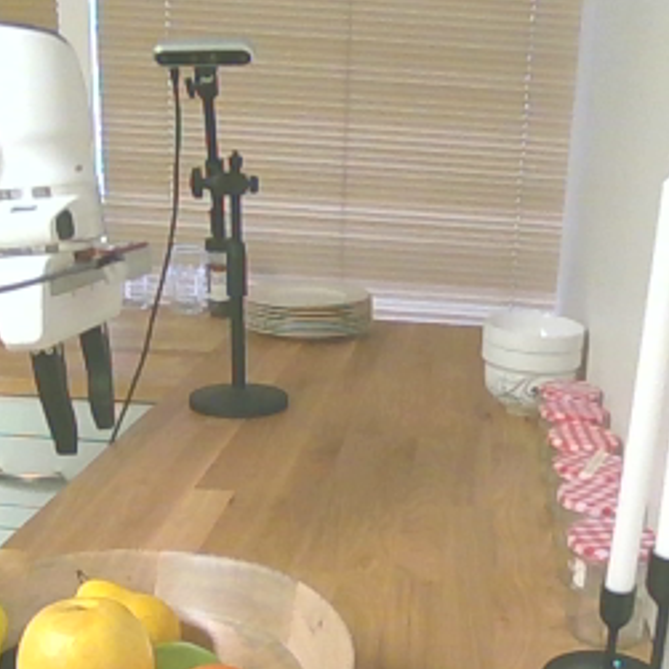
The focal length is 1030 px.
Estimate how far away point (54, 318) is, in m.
0.835
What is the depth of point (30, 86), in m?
0.819
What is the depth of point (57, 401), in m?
0.871
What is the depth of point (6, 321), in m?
0.809
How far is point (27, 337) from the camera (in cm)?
81.1
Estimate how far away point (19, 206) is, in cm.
83.7
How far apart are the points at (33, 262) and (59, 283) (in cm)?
5.2
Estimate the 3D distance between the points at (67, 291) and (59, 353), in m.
0.052
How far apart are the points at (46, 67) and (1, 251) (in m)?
0.151
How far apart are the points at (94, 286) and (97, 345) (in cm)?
5.9
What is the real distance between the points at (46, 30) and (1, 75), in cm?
5.2
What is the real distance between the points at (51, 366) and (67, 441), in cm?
6.9
